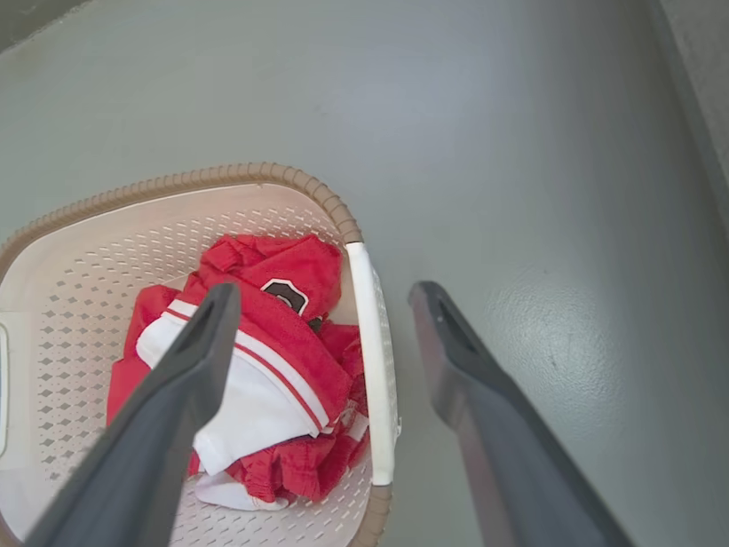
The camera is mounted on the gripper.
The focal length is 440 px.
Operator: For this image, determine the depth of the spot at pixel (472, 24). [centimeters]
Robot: 35.2cm
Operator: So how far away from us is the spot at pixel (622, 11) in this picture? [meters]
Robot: 0.323m
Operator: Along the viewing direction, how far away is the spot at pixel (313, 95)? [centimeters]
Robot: 38.0cm
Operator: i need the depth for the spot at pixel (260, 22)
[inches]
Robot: 16.0in
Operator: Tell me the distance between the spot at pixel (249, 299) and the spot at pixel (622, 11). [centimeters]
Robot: 34.0cm
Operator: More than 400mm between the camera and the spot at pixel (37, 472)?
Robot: no
